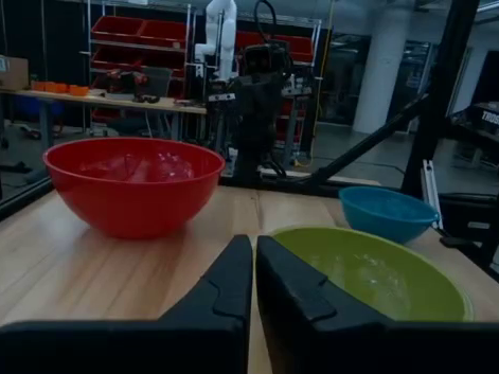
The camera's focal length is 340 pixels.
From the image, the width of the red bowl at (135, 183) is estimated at 8.0 in.
